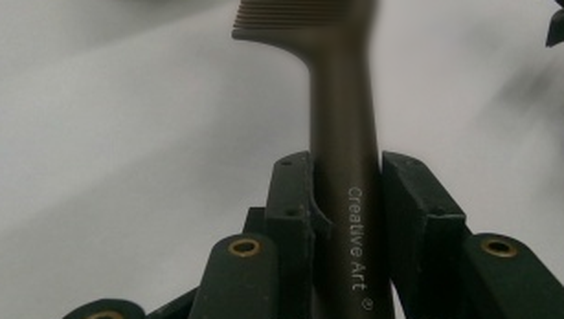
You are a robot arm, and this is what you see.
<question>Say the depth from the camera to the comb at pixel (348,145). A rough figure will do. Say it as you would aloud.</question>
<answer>ninety-five millimetres</answer>
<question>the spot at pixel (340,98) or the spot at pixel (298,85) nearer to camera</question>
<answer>the spot at pixel (340,98)</answer>
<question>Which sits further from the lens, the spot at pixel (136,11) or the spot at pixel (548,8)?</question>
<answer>the spot at pixel (548,8)</answer>
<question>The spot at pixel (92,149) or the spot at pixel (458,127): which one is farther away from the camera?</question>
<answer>the spot at pixel (458,127)</answer>
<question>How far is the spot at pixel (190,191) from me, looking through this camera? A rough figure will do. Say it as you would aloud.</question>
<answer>one hundred seventy-three millimetres</answer>
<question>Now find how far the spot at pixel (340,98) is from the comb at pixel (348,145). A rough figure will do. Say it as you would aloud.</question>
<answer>fifteen millimetres</answer>
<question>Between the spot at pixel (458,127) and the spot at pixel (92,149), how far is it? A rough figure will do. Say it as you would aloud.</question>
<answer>two hundred seventeen millimetres</answer>
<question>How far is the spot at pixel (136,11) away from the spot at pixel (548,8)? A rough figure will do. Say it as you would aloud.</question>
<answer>four hundred fourteen millimetres</answer>
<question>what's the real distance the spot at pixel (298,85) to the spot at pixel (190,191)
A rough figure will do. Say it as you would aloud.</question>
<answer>ninety-two millimetres</answer>
